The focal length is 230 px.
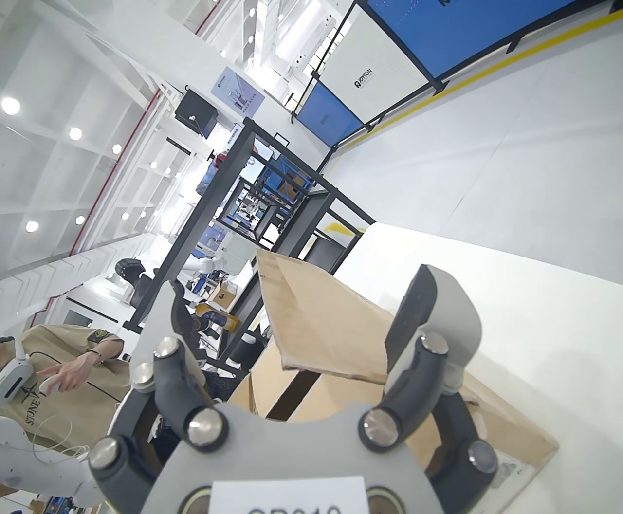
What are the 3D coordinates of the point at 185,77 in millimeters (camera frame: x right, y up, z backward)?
(-1787, 2700, -3392)

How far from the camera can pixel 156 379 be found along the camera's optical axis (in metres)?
0.07

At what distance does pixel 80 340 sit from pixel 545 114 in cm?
237.1

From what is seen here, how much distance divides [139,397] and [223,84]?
445.9 centimetres

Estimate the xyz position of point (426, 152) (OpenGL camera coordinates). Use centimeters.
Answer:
(102.2, 85.6, -191.0)

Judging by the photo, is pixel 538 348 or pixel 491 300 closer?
pixel 538 348

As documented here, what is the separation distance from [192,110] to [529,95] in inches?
164.03

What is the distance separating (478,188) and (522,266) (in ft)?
4.12

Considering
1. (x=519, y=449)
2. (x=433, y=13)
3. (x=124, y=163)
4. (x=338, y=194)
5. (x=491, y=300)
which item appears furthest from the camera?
(x=124, y=163)

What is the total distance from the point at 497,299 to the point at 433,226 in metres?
1.27

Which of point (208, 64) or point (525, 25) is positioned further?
point (208, 64)

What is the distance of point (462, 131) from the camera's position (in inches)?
64.21

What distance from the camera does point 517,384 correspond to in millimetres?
233

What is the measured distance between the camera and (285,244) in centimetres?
95.8

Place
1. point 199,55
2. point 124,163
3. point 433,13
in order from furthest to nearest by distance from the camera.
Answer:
point 124,163 > point 199,55 > point 433,13

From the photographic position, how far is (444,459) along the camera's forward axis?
0.220 feet

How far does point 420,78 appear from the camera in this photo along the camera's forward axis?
2264 mm

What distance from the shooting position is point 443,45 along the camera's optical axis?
5.993 feet

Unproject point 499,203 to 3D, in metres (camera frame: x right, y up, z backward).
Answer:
(0.968, 0.256, -1.111)

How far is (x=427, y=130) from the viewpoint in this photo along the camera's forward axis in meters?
2.07

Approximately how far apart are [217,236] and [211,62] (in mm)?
2637

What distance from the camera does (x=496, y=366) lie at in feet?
0.85
